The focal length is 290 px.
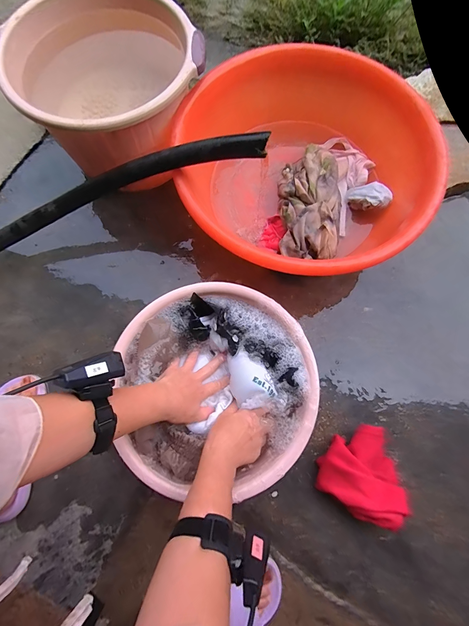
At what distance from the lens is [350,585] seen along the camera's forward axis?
524 mm

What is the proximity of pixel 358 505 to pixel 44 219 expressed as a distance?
808mm

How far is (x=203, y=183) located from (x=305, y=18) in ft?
2.079

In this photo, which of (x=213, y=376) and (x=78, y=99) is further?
(x=78, y=99)

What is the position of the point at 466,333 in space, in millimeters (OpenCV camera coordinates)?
(528, 46, 656)

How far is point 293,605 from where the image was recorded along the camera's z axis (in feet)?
1.680

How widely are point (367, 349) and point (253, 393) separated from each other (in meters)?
0.306

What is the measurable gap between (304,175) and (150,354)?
521mm

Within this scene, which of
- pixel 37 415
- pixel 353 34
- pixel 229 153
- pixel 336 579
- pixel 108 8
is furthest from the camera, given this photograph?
pixel 353 34

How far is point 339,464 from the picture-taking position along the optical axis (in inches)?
20.59

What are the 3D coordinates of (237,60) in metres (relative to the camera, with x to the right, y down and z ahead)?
(0.005, -0.545, 0.625)

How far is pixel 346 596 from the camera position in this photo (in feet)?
1.702

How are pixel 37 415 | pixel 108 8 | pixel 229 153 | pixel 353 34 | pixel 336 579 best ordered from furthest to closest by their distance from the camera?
pixel 353 34 → pixel 108 8 → pixel 336 579 → pixel 229 153 → pixel 37 415

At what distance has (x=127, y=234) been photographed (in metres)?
0.720

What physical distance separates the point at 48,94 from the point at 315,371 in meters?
0.797

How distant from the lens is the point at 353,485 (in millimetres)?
500

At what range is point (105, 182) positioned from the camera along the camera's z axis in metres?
0.561

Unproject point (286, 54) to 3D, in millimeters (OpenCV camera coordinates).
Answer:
(115, -567, 635)

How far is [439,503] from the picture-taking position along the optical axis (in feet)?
1.840

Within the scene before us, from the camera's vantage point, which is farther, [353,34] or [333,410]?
[353,34]

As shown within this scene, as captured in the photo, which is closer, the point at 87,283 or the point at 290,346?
the point at 290,346

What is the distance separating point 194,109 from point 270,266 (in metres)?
0.395

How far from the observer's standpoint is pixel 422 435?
584 millimetres
